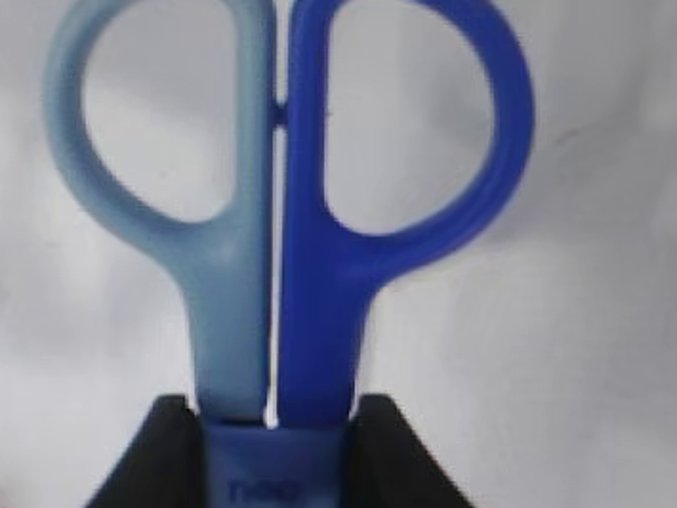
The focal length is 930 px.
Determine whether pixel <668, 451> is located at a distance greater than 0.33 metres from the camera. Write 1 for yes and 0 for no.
0
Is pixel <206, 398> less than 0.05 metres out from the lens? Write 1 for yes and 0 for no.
0
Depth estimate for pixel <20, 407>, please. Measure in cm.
16.7 centimetres
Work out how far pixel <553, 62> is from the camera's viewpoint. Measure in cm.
14.5 centimetres
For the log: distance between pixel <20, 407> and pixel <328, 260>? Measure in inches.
3.5 inches
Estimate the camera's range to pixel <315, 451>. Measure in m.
0.112 metres
